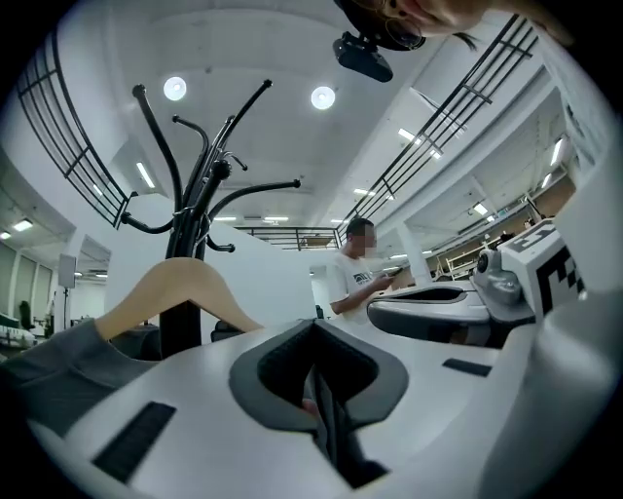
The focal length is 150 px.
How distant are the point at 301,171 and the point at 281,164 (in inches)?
29.52

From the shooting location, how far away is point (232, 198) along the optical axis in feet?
0.836

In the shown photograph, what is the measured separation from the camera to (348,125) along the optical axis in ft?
11.517

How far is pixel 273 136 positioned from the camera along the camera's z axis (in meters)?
3.772

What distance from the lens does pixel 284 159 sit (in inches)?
178.33

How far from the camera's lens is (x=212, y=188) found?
15.0 centimetres

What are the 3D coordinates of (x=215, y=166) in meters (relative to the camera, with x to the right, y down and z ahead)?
(-0.107, -0.092, 0.133)

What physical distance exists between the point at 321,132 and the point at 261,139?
1.855m

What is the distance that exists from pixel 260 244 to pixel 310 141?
3.688m

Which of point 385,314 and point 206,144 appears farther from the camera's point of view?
point 206,144

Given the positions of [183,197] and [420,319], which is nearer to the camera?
[420,319]

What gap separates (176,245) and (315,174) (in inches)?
226.29

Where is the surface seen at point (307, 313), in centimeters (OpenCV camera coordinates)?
(-8.4, 107.1, 232.8)

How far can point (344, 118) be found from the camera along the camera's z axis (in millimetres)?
3333

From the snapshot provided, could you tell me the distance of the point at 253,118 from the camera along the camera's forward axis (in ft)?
10.220

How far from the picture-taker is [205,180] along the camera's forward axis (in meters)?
0.221

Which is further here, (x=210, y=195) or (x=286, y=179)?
(x=286, y=179)
